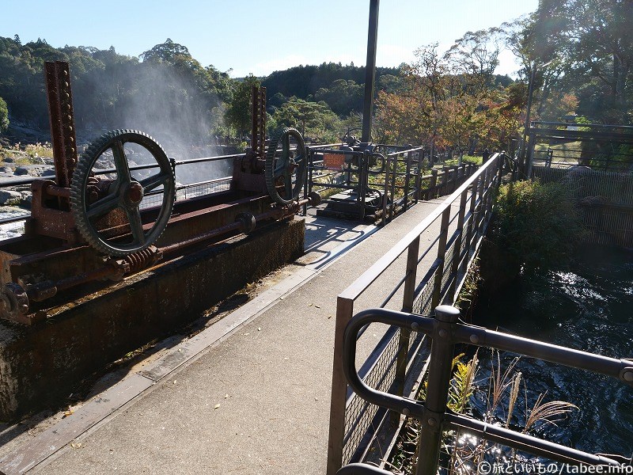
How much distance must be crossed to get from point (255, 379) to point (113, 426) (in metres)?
1.05

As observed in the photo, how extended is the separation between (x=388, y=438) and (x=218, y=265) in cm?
285

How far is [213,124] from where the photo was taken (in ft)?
226

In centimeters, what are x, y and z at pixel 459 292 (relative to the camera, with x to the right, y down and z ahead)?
(164, 63, 570)

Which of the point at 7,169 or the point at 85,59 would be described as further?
the point at 85,59

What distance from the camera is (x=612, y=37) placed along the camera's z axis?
78.9ft

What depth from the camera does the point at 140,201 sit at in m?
4.12

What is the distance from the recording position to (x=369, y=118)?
1059 cm

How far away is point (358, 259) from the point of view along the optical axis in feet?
23.3

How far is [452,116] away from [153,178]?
2363 cm

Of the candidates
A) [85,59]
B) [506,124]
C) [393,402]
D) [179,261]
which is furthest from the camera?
[85,59]

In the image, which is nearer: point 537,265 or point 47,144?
point 537,265

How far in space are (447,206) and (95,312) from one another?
2823 millimetres

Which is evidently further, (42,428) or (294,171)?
(294,171)

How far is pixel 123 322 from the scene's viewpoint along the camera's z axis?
4.07m

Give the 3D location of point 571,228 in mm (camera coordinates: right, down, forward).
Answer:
(5409, -193, 10516)

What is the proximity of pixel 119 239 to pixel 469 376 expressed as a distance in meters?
3.14

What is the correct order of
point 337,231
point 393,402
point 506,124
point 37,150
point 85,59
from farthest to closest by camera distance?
1. point 85,59
2. point 37,150
3. point 506,124
4. point 337,231
5. point 393,402

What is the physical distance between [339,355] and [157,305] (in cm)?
289

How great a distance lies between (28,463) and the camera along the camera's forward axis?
2.86m

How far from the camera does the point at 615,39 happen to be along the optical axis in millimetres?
24312

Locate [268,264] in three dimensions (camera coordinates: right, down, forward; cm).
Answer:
(-61, 34, 627)

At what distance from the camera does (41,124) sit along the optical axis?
67750mm
